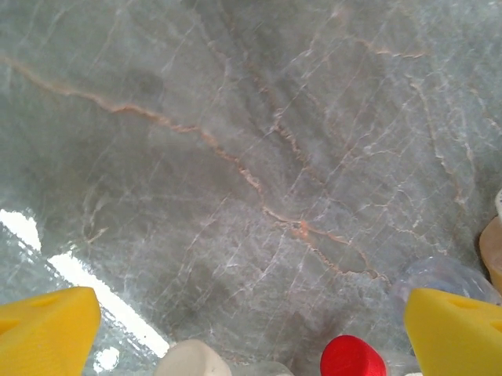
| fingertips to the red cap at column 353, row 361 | 10.4 cm |
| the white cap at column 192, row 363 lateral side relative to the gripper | Left |
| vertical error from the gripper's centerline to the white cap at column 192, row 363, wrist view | 4.4 cm down |
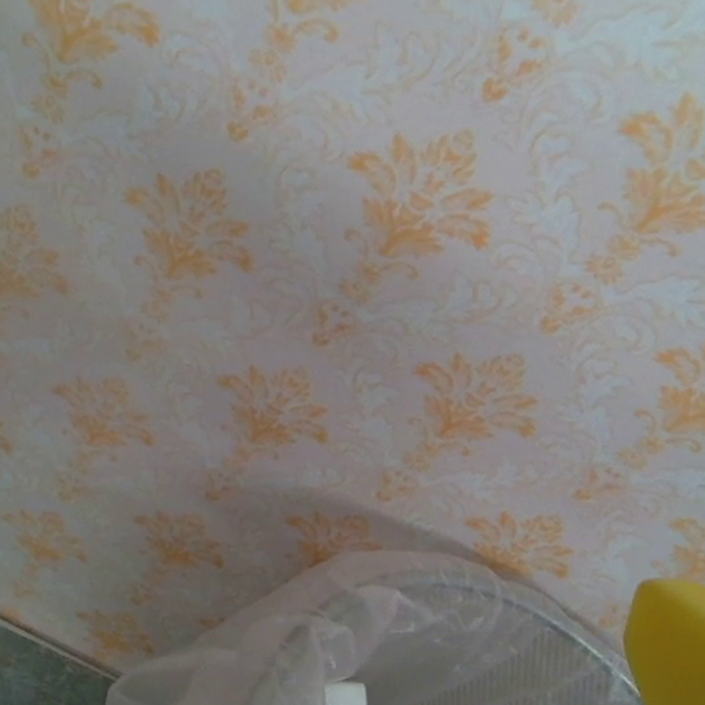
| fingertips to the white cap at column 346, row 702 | 23.0 cm |
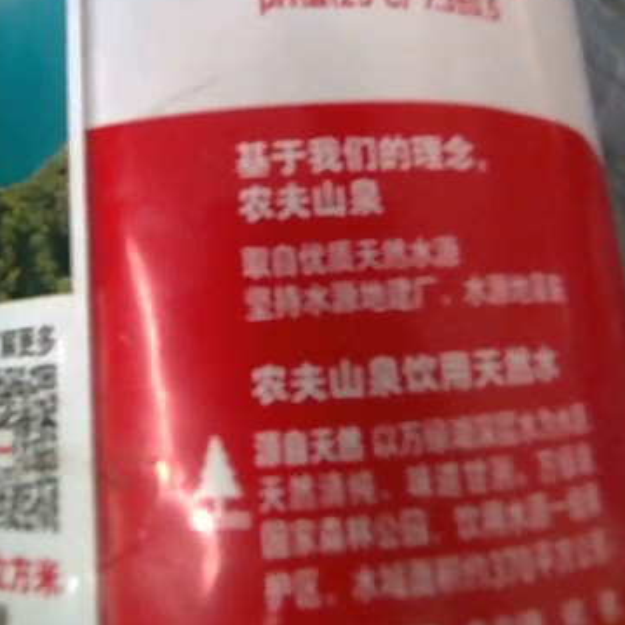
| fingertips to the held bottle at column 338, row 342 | 4.9 cm |
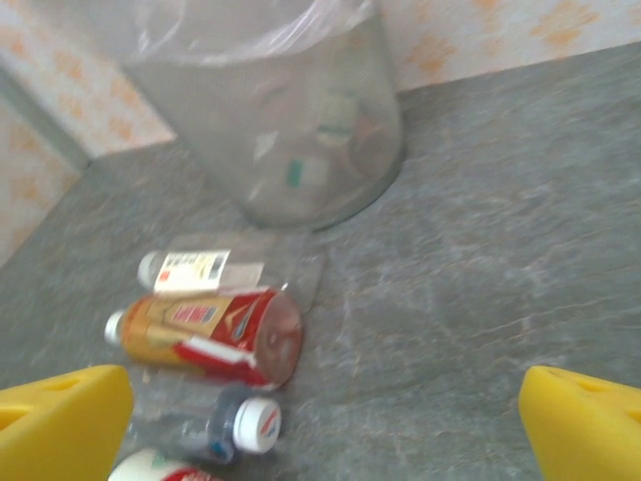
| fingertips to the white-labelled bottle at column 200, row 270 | 28.3 cm |
